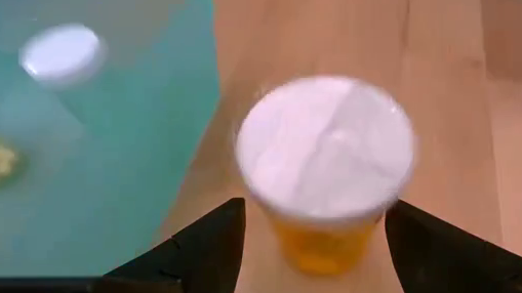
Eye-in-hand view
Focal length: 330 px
**Question:** Suppose the teal bin located at (65, 222) gets bumped rightward in the photo. Does that move it toward the centre?
**Answer:** Yes.

**Question:** If the image were rotated by four quarter turns, would the teal bin located at (65, 222) sit on the left or right?
**Answer:** Left.

